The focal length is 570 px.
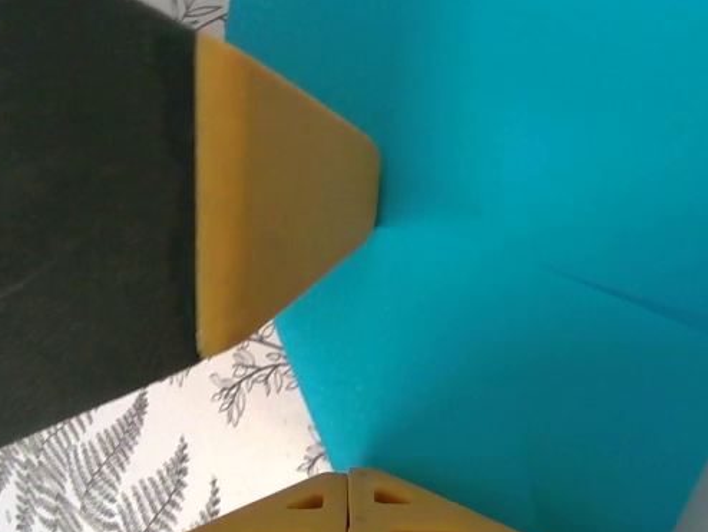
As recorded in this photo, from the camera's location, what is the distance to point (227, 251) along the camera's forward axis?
0.208 feet

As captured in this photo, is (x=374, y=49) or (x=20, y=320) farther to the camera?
(x=374, y=49)

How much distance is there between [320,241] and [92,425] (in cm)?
11.0

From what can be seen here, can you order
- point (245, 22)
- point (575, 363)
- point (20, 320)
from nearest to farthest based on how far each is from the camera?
point (20, 320)
point (575, 363)
point (245, 22)

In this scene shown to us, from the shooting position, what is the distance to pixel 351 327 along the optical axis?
98mm

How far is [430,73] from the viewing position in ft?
0.288

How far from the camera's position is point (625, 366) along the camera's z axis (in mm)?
73

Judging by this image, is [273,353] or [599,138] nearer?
[599,138]

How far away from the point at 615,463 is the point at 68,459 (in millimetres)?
151

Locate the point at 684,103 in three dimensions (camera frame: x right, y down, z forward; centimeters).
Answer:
(4.0, -1.9, 6.9)

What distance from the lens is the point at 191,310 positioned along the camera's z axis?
0.063m

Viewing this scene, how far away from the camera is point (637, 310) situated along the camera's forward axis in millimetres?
72

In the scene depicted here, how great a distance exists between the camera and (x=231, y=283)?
65mm

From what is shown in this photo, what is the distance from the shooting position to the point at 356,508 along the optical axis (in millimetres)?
75

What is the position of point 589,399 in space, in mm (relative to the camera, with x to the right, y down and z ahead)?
(32, 18, 76)

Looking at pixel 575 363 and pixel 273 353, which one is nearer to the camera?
pixel 575 363

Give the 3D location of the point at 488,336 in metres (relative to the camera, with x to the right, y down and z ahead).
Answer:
(0.020, 0.010, 0.084)

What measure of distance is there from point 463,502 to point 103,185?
0.227ft

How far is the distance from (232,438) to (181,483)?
2.4 centimetres

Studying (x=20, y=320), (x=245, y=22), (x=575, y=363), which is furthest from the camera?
(x=245, y=22)

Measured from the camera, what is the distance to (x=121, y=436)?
14.4 centimetres

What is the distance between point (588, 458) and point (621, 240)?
30mm

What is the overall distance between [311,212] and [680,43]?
0.161 ft
